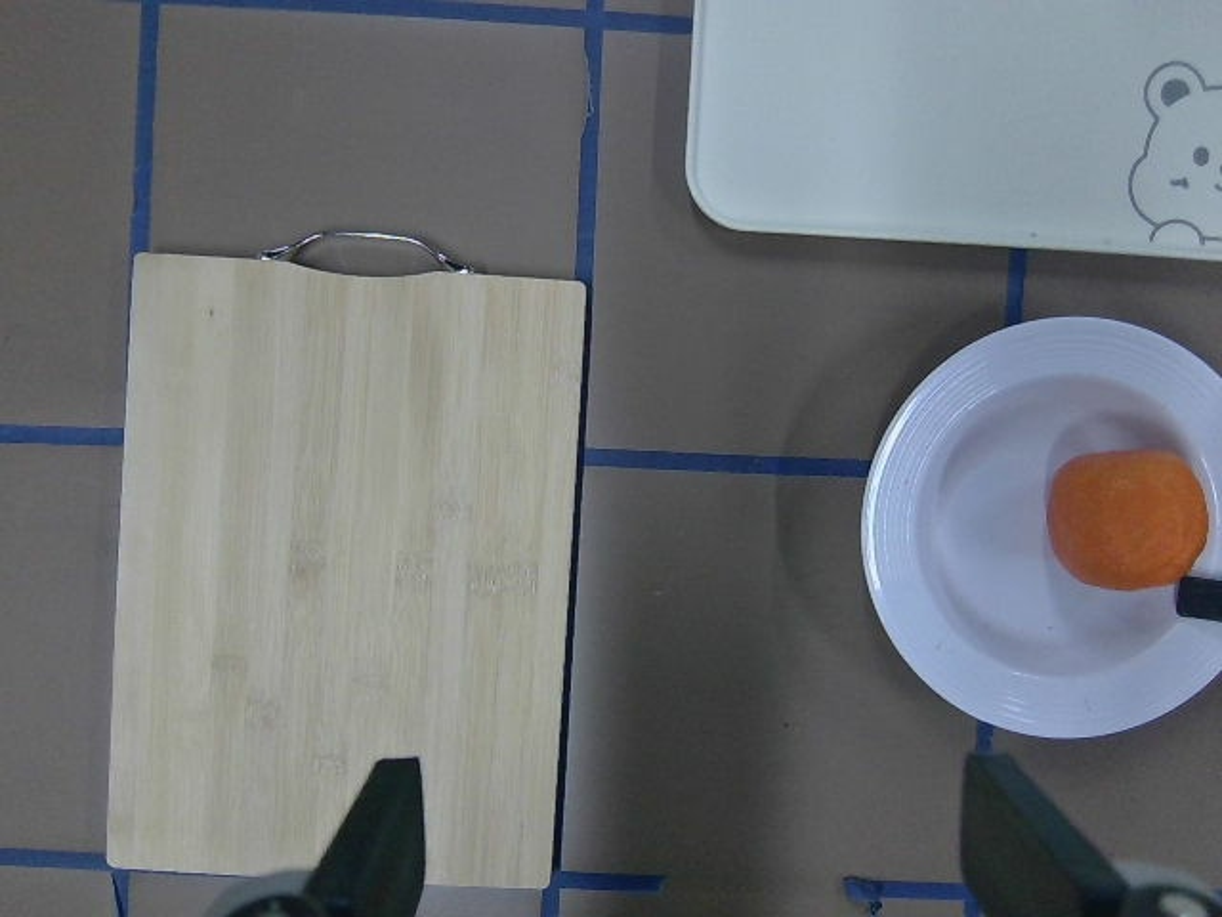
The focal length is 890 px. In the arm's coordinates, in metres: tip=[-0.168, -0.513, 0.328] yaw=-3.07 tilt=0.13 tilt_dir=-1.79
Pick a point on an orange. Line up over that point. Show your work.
Orange: pixel (1127, 511)
Where the gripper would land: (622, 572)
Offset right in the picture ≈ 0.245 m
Offset up in the picture ≈ 0.033 m
Picture right, in the arm's axes = (cos(yaw), sin(yaw)) = (cos(-3.07), sin(-3.07)) = (-0.997, -0.072)
Picture up, in the arm's axes = (-sin(yaw), cos(yaw)) = (0.072, -0.997)
Move = offset right · picture right + offset up · picture up = 0.245 · (-0.997, -0.072) + 0.033 · (0.072, -0.997) = (-0.242, -0.051) m
Goal = tip + move = (-0.168, -0.513) + (-0.242, -0.051) = (-0.410, -0.564) m
Distance to move = √((-0.242)² + (-0.051)²) = 0.247 m
Lined up before moving (within 0.02 m)? 0.247 ≥ 0.02, so no
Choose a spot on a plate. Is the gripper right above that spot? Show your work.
Plate: pixel (1037, 650)
Where the gripper would land: (622, 572)
Offset right in the picture ≈ 0.226 m
Offset up in the picture ≈ -0.045 m
Picture right, in the arm's axes = (cos(yaw), sin(yaw)) = (cos(-3.07), sin(-3.07)) = (-0.997, -0.072)
Picture up, in the arm's axes = (-sin(yaw), cos(yaw)) = (0.072, -0.997)
Move = offset right · picture right + offset up · picture up = 0.226 · (-0.997, -0.072) + (-0.045) · (0.072, -0.997) = (-0.229, 0.029) m
Goal = tip + move = (-0.168, -0.513) + (-0.229, 0.029) = (-0.397, -0.484) m
Distance to move = √((-0.229)² + 0.029²) = 0.231 m
Lined up (within 0.02 m)? 0.231 ≥ 0.02, so no
